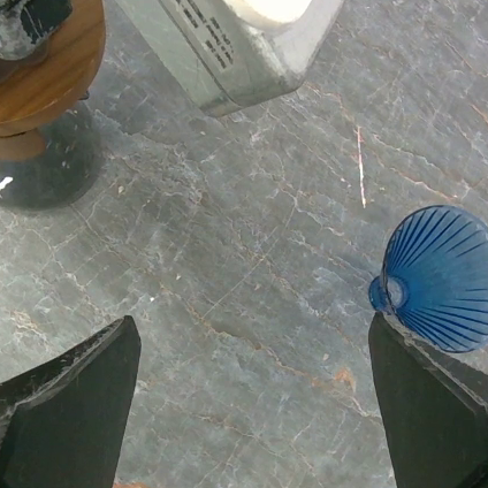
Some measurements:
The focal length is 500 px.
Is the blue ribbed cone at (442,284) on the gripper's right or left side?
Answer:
right
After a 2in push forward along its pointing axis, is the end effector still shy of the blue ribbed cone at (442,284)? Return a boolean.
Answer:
true
